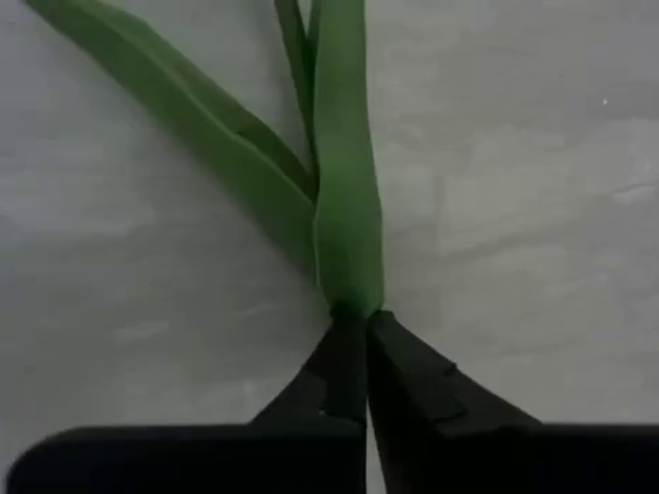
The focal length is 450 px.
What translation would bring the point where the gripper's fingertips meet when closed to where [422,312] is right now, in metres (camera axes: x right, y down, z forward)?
(0.014, -0.004, 0.001)

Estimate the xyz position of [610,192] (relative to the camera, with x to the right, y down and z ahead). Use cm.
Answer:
(7.2, -1.4, 11.3)

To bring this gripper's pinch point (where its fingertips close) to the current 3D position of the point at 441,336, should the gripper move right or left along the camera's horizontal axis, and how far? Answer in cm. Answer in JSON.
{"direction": "right", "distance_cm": 1.9}

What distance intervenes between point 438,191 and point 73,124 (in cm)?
7.9

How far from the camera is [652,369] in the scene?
128 mm

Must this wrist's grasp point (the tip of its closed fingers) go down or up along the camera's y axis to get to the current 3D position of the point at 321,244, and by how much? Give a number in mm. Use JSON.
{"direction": "up", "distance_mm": 21}

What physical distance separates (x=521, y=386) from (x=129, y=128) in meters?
0.116

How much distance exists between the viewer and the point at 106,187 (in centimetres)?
9.0

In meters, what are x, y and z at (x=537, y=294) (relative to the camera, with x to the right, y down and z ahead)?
(0.054, 0.012, 0.115)

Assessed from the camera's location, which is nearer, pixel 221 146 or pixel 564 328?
pixel 221 146

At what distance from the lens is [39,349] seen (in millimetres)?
92

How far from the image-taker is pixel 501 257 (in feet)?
0.363

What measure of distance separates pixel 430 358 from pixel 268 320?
0.041 metres

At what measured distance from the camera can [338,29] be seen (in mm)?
100

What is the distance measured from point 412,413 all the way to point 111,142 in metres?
0.077

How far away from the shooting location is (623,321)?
4.81 inches

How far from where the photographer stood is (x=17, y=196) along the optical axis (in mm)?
86

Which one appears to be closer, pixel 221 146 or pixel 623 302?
pixel 221 146

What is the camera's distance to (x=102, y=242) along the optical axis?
3.60 inches

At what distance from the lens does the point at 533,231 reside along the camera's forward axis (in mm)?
111

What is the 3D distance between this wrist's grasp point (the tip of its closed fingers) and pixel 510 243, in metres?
0.041

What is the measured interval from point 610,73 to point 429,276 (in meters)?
0.066

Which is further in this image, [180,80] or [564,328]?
[564,328]

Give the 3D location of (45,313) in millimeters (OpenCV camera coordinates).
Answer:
(-59, 14, 91)

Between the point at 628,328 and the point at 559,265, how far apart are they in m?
0.031
